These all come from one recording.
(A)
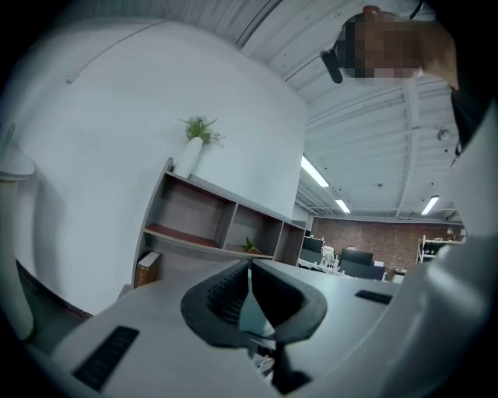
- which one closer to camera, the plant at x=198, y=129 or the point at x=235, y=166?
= plant at x=198, y=129
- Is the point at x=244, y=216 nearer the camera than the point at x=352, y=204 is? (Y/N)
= Y.
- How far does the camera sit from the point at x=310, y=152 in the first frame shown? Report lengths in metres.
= 2.14
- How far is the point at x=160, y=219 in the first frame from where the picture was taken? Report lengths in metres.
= 0.45
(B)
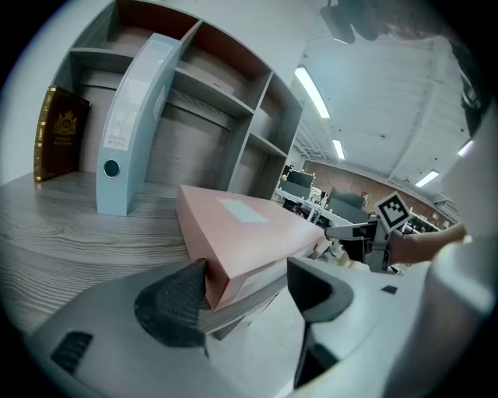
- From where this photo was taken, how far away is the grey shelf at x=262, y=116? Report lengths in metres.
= 0.52
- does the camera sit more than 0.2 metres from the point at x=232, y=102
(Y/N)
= Y.
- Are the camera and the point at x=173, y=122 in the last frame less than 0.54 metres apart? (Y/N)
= Y.
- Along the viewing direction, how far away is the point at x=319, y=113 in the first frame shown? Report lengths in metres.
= 1.30
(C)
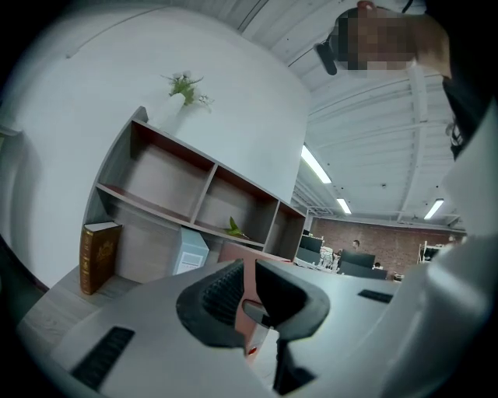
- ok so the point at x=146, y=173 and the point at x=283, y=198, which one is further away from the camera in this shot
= point at x=283, y=198
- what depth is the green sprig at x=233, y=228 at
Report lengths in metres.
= 0.48
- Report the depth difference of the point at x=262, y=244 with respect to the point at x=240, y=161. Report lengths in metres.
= -0.11
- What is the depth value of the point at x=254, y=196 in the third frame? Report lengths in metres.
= 0.60
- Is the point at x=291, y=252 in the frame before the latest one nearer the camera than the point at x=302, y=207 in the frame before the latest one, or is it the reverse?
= point at x=291, y=252 in the frame before the latest one
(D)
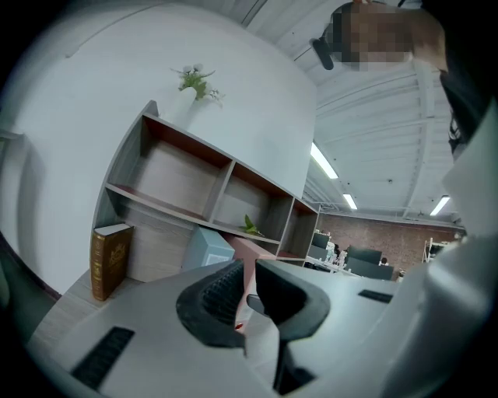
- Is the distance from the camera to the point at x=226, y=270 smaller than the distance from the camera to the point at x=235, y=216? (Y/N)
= Y.
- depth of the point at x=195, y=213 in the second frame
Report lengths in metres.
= 0.12
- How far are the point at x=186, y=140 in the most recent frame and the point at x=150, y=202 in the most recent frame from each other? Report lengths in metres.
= 0.21
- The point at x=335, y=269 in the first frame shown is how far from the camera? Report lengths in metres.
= 1.76
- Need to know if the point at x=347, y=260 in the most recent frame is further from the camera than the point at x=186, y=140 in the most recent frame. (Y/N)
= Y.
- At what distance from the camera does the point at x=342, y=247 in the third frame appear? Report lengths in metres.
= 3.58
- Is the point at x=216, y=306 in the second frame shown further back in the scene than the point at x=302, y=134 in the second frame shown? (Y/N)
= N.
